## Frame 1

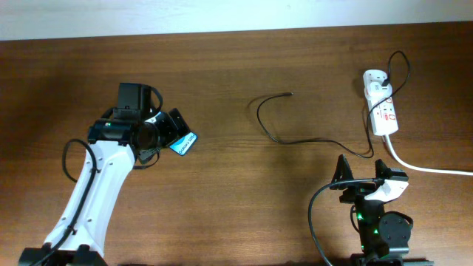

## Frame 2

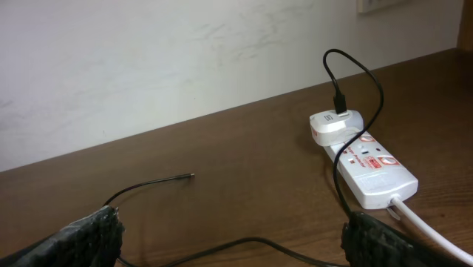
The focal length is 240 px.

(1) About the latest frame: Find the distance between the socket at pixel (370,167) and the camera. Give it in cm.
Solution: 29.5
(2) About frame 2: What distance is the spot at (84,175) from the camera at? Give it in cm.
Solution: 53.1
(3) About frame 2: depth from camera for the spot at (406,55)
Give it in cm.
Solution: 58.3
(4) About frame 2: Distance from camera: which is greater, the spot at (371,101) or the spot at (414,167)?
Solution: spot at (371,101)
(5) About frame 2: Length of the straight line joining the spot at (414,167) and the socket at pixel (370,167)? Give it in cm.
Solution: 6.7
